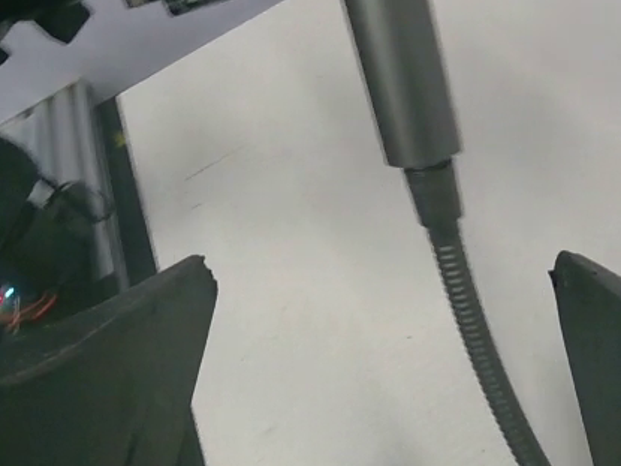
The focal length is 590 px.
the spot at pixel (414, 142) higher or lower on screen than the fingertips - higher
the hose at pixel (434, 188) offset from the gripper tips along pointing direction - 7 cm
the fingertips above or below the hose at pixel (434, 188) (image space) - below
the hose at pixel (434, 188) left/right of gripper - right
